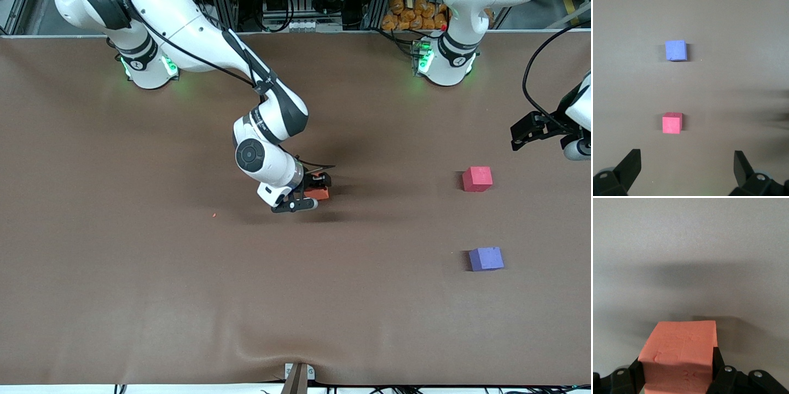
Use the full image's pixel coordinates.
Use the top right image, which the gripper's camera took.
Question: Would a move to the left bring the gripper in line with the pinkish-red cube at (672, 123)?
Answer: yes

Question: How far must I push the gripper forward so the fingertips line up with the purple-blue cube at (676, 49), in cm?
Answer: 35cm

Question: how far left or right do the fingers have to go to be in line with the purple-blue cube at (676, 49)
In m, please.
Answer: left: 0.06m

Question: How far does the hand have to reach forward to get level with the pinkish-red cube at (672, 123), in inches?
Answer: 15in

